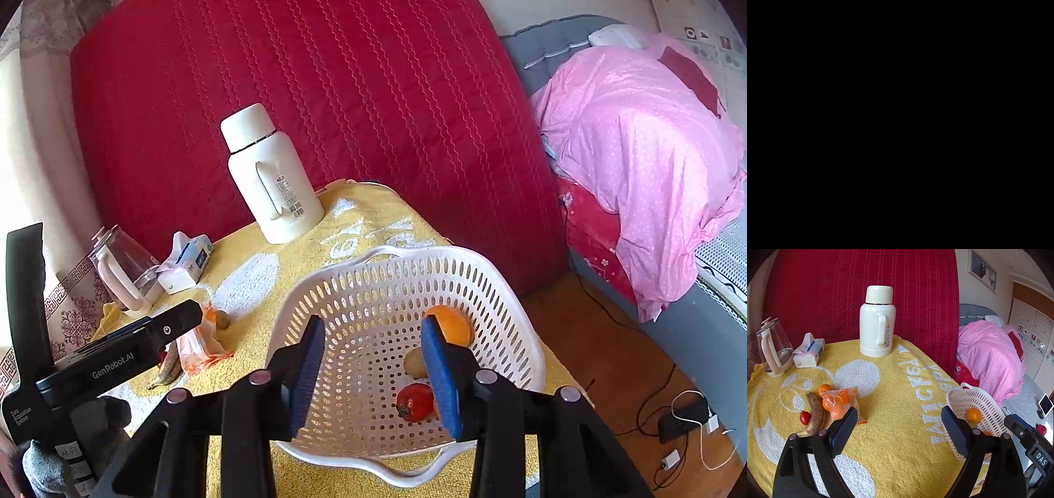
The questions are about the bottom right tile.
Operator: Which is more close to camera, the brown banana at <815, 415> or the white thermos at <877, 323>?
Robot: brown banana
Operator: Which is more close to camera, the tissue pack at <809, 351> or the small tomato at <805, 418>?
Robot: small tomato
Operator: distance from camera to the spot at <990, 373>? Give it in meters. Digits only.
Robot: 0.80
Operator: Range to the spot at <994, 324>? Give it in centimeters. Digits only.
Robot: 102
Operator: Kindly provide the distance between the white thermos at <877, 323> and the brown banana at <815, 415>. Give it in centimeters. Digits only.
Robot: 29
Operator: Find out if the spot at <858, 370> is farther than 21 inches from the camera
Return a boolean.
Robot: false
